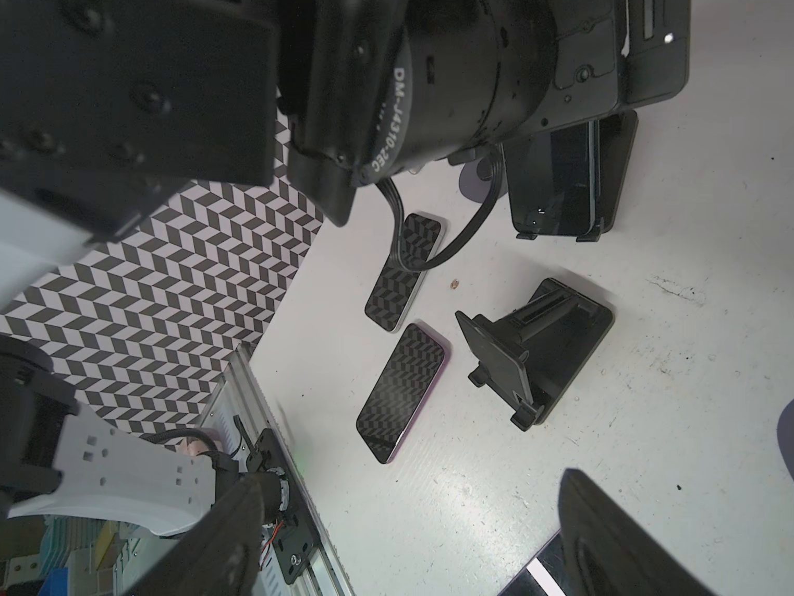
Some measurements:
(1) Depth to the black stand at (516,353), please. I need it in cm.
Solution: Approx. 24.6 cm
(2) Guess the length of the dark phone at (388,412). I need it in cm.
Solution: Approx. 14.3 cm
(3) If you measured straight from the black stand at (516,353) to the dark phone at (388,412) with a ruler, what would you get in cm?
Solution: Approx. 20.8 cm
